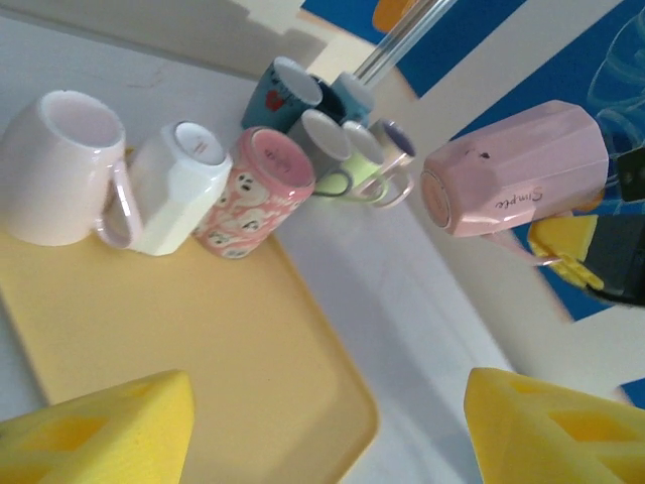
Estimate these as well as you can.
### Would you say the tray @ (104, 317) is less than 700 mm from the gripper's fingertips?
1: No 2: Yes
2

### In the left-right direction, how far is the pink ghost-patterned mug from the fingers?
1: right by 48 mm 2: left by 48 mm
2

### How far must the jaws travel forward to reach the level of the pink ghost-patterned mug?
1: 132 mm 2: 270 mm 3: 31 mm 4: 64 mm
2

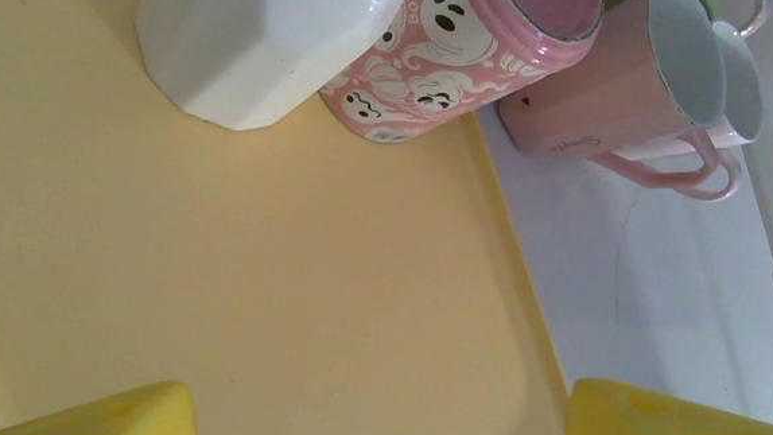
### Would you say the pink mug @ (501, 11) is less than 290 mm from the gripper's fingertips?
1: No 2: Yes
2

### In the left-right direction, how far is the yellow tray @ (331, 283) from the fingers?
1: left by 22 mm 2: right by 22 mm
1

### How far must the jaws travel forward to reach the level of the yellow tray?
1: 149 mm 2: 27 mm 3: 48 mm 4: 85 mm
1

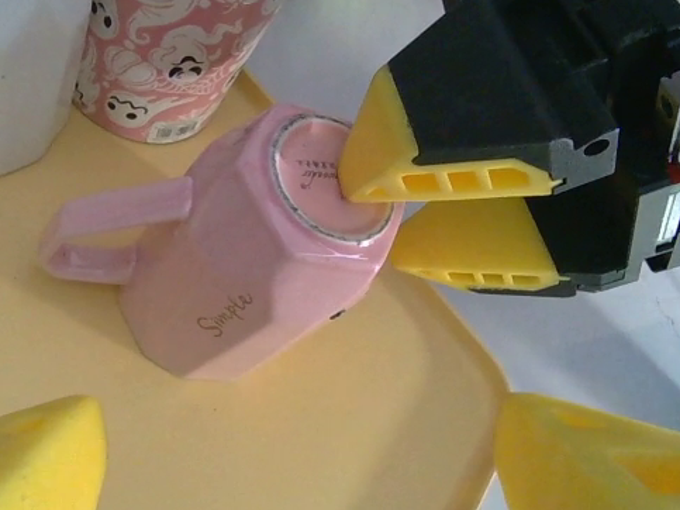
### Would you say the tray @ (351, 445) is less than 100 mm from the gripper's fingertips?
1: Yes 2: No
2

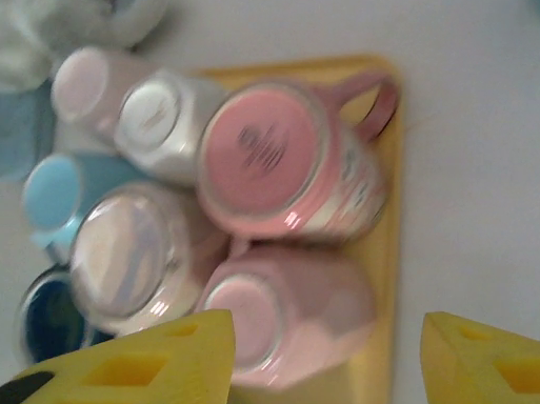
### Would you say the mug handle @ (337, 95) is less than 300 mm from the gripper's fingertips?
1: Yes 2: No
1

